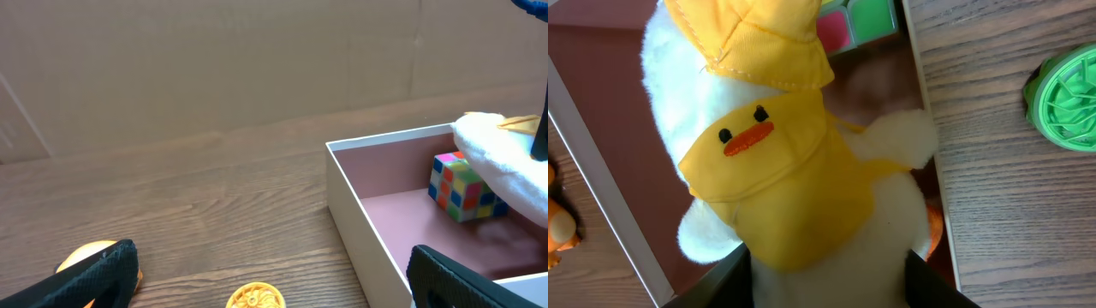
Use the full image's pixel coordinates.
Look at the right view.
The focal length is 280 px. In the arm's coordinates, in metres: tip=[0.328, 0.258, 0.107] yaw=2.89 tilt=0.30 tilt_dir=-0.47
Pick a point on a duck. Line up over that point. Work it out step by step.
Duck: at (779, 147)
Going straight down, the gripper lands at: (867, 147)
Offset right in the image ≈ -0.006 m
Offset up in the image ≈ 0.044 m
Image right, in the arm's axes = (cos(yaw), sin(yaw)) = (cos(2.89), sin(2.89)) = (-0.969, 0.249)
Image up, in the arm's axes = (-sin(yaw), cos(yaw)) = (-0.249, -0.969)
Move = offset right · image right + offset up · image up = -0.006 · (-0.969, 0.249) + 0.044 · (-0.249, -0.969) = (-0.005, -0.044) m
Goal = tip + move = (0.328, 0.258) + (-0.005, -0.044) = (0.323, 0.214) m
Length of the move = √((-0.005)² + (-0.044)²) = 0.044 m
Lined up already (within 0.02 m)? 0.044 ≥ 0.02, so no
